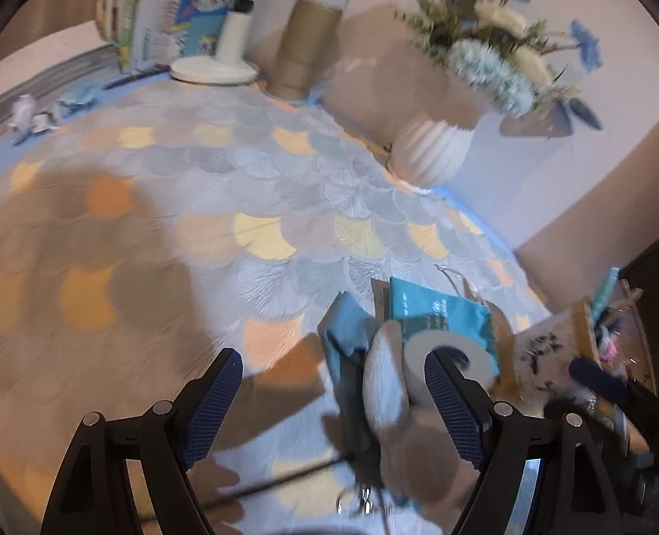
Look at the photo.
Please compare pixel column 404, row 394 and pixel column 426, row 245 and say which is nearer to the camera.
Pixel column 404, row 394.
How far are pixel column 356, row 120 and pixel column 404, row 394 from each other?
About 0.397 meters.
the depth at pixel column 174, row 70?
About 0.289 meters.
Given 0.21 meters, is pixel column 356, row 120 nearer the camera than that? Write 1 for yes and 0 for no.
0
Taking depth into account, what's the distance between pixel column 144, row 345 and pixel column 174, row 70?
About 0.404 meters.
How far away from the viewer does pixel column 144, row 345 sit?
About 0.133 meters.
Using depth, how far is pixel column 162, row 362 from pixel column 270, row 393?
About 0.068 meters.
